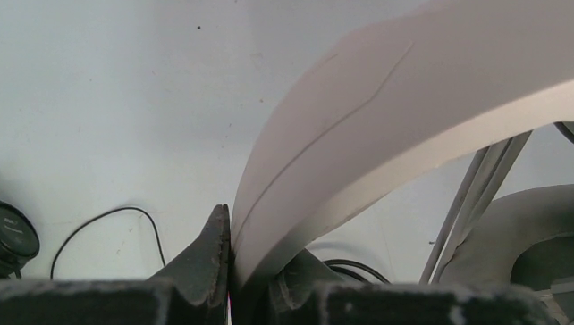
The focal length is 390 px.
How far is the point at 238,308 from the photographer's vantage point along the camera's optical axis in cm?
8.8

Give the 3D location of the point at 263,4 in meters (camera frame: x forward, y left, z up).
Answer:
(0.569, 0.036, 0.234)

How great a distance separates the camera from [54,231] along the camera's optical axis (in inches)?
15.39

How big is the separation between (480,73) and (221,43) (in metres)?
0.498

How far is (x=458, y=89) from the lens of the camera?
0.222 ft

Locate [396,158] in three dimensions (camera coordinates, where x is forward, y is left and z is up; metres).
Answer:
(0.068, -0.019, 0.001)

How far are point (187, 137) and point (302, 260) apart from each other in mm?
402

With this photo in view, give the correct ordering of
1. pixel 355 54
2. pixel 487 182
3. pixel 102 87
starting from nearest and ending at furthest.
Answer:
pixel 355 54 < pixel 487 182 < pixel 102 87

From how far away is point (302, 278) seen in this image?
80 millimetres

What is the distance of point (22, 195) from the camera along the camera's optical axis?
39.3 centimetres

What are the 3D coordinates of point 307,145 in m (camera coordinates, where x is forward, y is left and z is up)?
(0.085, -0.004, 0.004)

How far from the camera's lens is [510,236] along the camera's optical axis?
0.161m

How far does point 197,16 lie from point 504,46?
0.522 metres

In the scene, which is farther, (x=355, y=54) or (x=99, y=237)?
(x=99, y=237)

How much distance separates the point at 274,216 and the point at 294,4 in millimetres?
563

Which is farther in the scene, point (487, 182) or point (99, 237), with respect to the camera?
point (99, 237)

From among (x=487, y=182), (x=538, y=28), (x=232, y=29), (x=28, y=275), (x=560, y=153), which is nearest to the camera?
(x=538, y=28)

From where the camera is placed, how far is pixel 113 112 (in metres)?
0.452

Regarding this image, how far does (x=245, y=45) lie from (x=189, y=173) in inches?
8.02

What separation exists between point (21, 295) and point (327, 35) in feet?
1.951

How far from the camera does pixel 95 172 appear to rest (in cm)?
42.2

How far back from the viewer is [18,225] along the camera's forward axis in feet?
1.181

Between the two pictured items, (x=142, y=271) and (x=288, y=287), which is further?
(x=142, y=271)
